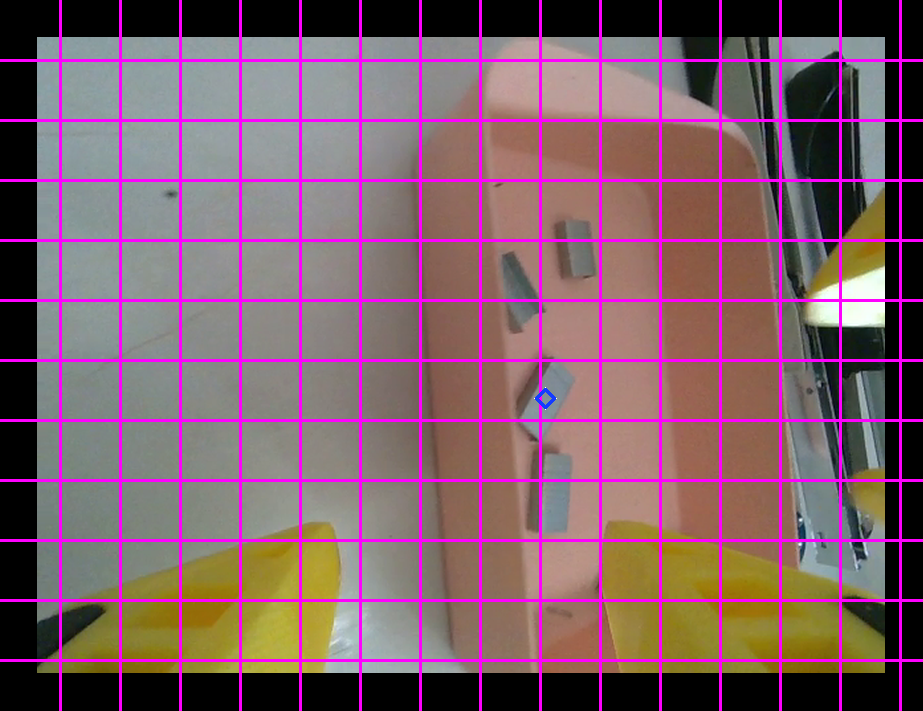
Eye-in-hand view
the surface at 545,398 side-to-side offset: right by 1 in
